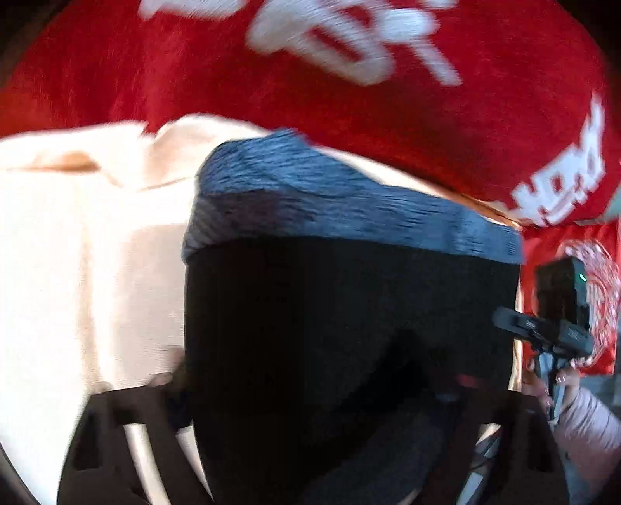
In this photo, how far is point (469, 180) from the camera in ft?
0.621

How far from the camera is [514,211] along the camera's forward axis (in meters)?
0.235

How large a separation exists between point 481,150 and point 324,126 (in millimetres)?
125

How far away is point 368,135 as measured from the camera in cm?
14.6

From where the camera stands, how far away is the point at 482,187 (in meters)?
0.195

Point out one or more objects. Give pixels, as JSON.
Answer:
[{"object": "pale pink sleeve", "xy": [590, 427]}, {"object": "cream seat", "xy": [78, 253]}, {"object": "grey-blue patterned waistband", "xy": [330, 194]}, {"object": "folded black pants", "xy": [349, 330]}]

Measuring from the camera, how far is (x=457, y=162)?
0.163 metres

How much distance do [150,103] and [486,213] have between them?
0.380 meters

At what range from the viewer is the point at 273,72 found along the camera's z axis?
9.2 cm

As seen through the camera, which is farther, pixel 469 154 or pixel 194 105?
pixel 469 154

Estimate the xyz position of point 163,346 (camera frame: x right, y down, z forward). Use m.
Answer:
(-0.090, 0.049, 0.118)

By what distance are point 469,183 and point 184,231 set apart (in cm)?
25.1

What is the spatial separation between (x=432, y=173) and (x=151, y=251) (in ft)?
0.749

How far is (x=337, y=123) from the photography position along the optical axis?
134 millimetres

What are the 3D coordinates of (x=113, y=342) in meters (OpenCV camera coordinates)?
(-0.121, 0.047, 0.103)

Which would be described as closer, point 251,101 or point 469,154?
point 251,101

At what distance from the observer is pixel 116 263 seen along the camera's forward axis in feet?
0.351
